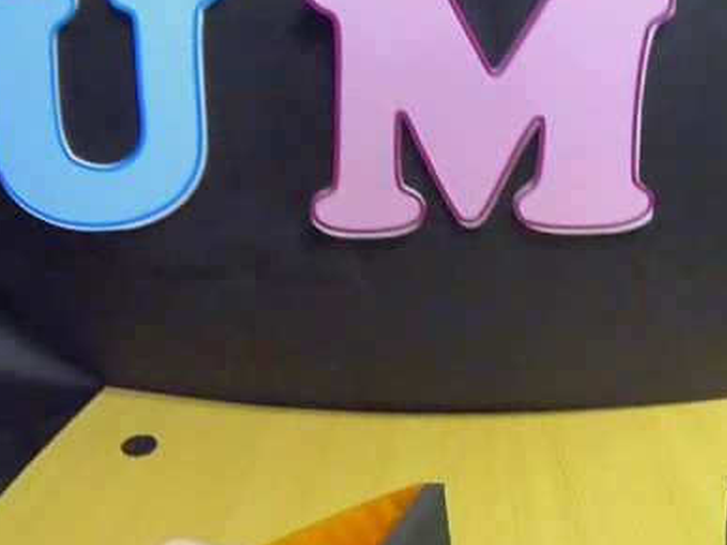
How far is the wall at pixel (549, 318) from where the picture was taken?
approximately 25.2 inches
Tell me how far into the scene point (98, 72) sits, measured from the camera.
approximately 22.6 inches
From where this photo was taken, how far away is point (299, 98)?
approximately 22.2 inches
